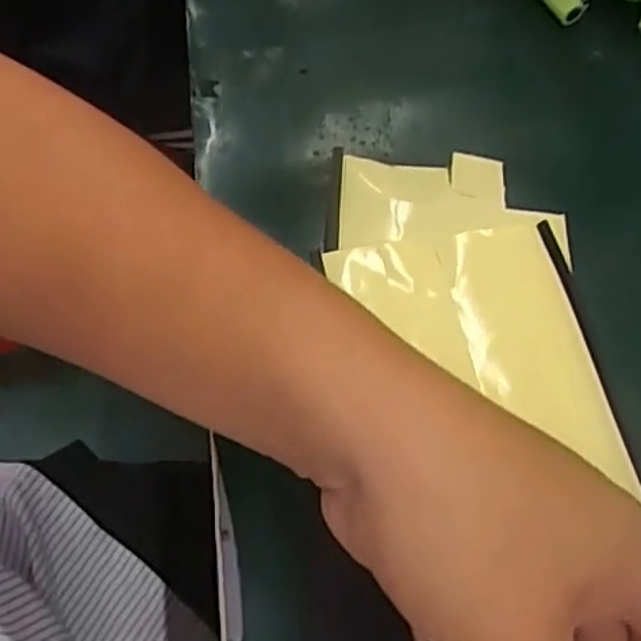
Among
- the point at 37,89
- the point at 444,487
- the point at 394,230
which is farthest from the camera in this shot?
the point at 394,230

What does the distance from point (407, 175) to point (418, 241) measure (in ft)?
0.127

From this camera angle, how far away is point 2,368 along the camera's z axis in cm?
100.1

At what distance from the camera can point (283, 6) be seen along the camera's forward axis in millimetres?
405

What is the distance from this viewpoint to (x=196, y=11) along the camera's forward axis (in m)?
0.389

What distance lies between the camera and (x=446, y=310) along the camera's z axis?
1.046 feet

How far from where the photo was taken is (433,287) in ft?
1.053

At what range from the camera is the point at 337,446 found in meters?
0.204

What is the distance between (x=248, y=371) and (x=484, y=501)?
70 millimetres

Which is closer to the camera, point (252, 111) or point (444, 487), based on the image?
point (444, 487)

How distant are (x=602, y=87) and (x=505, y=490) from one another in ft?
0.876

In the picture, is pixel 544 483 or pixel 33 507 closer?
pixel 544 483

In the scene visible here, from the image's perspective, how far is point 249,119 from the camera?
0.377 m

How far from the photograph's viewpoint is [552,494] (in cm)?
20.0

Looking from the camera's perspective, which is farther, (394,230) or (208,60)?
(208,60)

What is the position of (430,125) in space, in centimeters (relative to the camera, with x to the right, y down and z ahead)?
(5.5, -9.8, 37.1)

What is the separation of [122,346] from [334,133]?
0.566 ft

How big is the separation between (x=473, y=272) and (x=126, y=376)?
0.515ft

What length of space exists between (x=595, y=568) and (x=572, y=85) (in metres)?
0.265

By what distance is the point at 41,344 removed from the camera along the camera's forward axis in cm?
25.9

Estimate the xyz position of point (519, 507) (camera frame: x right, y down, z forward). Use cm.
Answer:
(4.9, 4.6, 19.3)

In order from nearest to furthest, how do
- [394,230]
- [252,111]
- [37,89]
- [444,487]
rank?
[444,487] < [37,89] < [394,230] < [252,111]

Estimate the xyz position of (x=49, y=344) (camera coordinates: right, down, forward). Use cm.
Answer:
(-9.1, 0.8, 25.7)
